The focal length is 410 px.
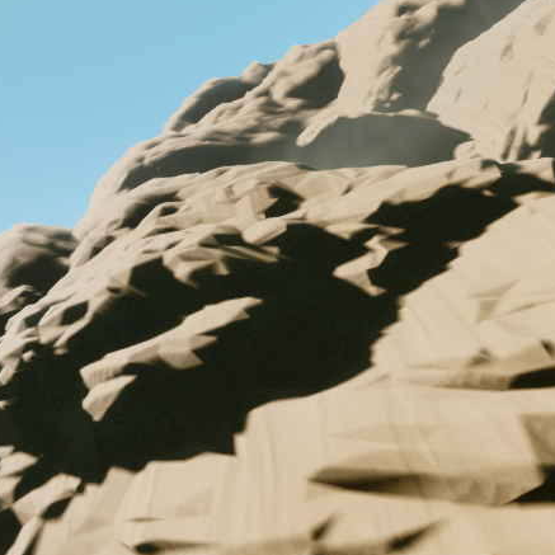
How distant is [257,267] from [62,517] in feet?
26.5

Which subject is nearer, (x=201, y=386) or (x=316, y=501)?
(x=316, y=501)

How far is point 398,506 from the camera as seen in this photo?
7295 millimetres

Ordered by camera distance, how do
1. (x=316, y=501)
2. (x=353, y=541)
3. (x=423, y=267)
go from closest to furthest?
(x=353, y=541), (x=316, y=501), (x=423, y=267)

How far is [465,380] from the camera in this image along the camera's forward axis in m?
8.25

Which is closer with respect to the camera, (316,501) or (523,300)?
(316,501)

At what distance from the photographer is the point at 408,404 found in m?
8.20

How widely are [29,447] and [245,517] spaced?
8.17 m

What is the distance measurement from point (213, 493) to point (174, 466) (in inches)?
62.1

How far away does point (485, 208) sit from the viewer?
12379 millimetres

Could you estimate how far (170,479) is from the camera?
32.5ft

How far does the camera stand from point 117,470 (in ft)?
36.6

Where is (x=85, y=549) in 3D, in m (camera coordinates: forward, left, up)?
(10.21, 4.43, -6.18)

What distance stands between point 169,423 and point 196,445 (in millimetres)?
1545

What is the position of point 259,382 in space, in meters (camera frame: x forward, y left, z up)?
(10.91, 0.46, -2.65)

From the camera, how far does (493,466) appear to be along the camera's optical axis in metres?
6.75

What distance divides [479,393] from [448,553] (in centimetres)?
275

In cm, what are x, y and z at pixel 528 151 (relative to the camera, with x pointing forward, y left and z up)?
(4807, -3065, 1546)

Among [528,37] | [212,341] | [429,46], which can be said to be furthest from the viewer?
[429,46]

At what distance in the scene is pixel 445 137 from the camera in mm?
56861

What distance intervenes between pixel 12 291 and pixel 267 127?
61.1 metres

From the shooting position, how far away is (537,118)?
4608 cm
